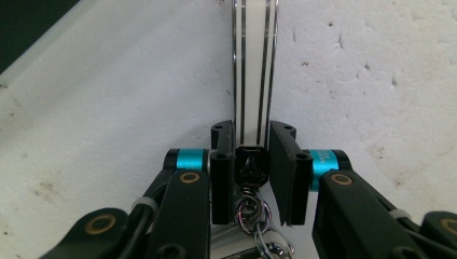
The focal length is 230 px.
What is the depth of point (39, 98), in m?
0.114
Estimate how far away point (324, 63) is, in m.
0.106
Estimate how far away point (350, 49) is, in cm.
10.4
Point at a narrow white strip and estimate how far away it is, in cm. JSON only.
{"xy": [253, 69], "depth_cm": 9.0}
